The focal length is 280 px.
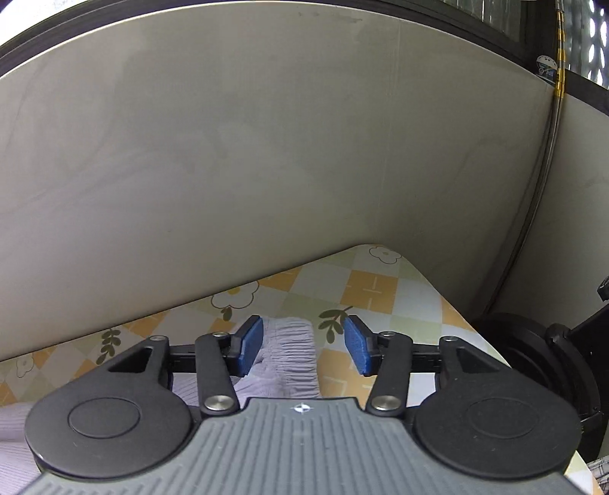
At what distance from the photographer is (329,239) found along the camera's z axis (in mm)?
320

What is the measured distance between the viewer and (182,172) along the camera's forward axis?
0.204 metres

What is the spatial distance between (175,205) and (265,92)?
0.116 metres

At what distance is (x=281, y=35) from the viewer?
17.1 centimetres

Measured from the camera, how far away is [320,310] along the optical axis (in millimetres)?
272

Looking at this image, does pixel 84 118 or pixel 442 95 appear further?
pixel 442 95

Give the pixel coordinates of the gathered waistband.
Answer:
[293,354]

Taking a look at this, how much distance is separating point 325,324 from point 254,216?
0.119m

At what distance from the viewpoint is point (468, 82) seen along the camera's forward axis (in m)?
0.271

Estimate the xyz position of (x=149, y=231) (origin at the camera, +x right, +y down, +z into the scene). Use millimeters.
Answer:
(-128, -16, 219)

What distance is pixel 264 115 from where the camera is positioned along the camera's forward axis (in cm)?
20.6

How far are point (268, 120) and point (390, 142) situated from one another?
13.7cm

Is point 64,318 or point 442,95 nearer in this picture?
point 64,318

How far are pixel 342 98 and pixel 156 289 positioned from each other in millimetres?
250

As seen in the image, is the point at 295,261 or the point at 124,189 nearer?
the point at 124,189

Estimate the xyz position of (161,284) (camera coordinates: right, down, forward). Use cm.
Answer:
(-13.5, 3.2, 25.4)

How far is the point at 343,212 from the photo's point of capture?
0.305m

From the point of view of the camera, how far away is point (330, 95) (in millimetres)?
219
